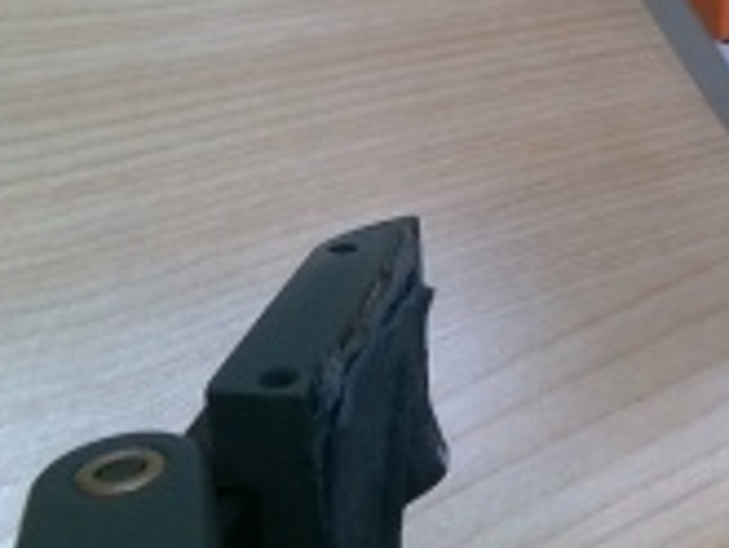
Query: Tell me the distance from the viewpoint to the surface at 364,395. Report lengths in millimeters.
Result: approximately 83 mm
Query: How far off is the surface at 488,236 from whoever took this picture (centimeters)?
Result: approximately 17.9 cm
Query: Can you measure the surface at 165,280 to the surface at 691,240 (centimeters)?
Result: approximately 9.8 cm
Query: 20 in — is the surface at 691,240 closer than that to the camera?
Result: yes
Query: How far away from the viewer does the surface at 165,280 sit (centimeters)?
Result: approximately 16.8 cm
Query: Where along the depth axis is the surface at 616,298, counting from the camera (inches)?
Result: approximately 7.0 in
